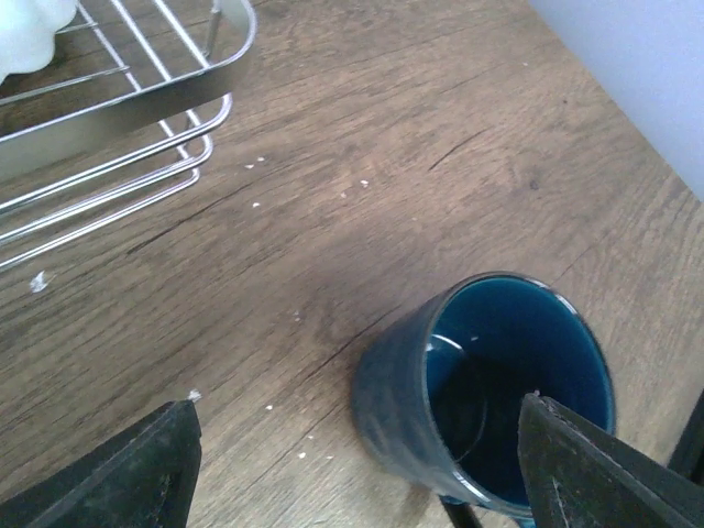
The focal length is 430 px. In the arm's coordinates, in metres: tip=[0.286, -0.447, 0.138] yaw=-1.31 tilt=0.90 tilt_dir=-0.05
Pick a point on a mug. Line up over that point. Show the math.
Mug: pixel (443, 380)
Going straight down, the gripper lands at: (266, 439)
Gap right in the picture ~ 0.094 m
Gap up in the picture ~ 0.031 m
Picture right, in the arm's axes = (cos(yaw), sin(yaw)) = (cos(-1.31), sin(-1.31)) = (0.258, -0.966)
Picture up, in the arm's axes = (-sin(yaw), cos(yaw)) = (0.966, 0.258)
Move = gap right * picture right + gap up * picture up = 0.094 * (0.258, -0.966) + 0.031 * (0.966, 0.258) = (0.054, -0.083) m
Goal = tip + move = (0.286, -0.447) + (0.054, -0.083) = (0.340, -0.530) m
Distance to move = sqrt(0.054**2 + (-0.083)**2) = 0.099 m
Lined up to begin with (within 0.02 m)? 0.099 >= 0.02, so no
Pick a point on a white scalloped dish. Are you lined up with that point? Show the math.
White scalloped dish: pixel (30, 22)
Going straight down, the gripper lands at: (266, 439)
Gap right in the picture ~ -0.124 m
Gap up in the picture ~ 0.169 m
Picture right, in the arm's axes = (cos(yaw), sin(yaw)) = (cos(-1.31), sin(-1.31)) = (0.258, -0.966)
Picture up, in the arm's axes = (-sin(yaw), cos(yaw)) = (0.966, 0.258)
Move = gap right * picture right + gap up * picture up = -0.124 * (0.258, -0.966) + 0.169 * (0.966, 0.258) = (0.131, 0.163) m
Goal = tip + move = (0.286, -0.447) + (0.131, 0.163) = (0.417, -0.284) m
Distance to move = sqrt(0.131**2 + 0.163**2) = 0.209 m
Lined up (within 0.02 m)? 0.209 >= 0.02, so no
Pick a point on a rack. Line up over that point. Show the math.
Rack: pixel (111, 105)
Going straight down, the gripper lands at: (266, 439)
Gap right in the picture ~ -0.064 m
Gap up in the picture ~ 0.077 m
Picture right, in the arm's axes = (cos(yaw), sin(yaw)) = (cos(-1.31), sin(-1.31)) = (0.258, -0.966)
Picture up, in the arm's axes = (-sin(yaw), cos(yaw)) = (0.966, 0.258)
Move = gap right * picture right + gap up * picture up = -0.064 * (0.258, -0.966) + 0.077 * (0.966, 0.258) = (0.058, 0.082) m
Goal = tip + move = (0.286, -0.447) + (0.058, 0.082) = (0.344, -0.365) m
Distance to move = sqrt(0.058**2 + 0.082**2) = 0.100 m
Lined up to begin with (within 0.02 m)? 0.100 >= 0.02, so no
